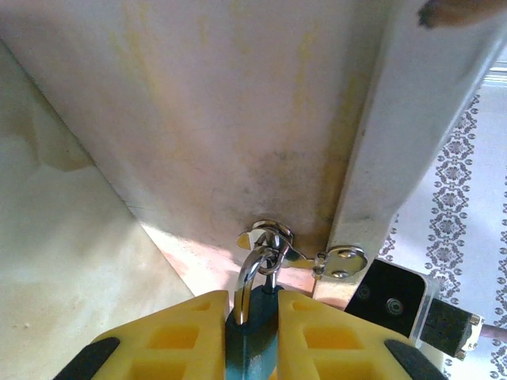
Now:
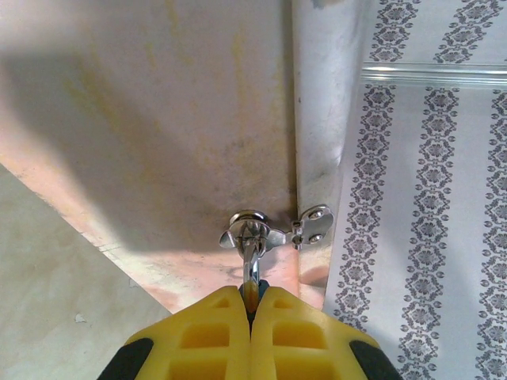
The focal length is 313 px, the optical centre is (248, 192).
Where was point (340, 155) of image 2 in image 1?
moved
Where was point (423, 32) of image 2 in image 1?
hidden
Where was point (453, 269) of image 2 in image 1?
[471, 266]
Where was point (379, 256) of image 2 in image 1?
[398, 253]
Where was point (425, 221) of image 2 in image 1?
[444, 218]
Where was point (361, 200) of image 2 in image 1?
hidden
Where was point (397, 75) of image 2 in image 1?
hidden
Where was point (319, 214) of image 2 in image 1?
moved
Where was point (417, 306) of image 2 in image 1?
hidden
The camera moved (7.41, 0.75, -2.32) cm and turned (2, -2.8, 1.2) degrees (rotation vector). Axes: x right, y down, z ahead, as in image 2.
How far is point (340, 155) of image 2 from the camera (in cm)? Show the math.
In image 1: it moved, so can't triangulate
Depth ≈ 8.1 cm
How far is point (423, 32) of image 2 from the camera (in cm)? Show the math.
In image 1: hidden, so can't triangulate
Depth ≈ 62.5 cm
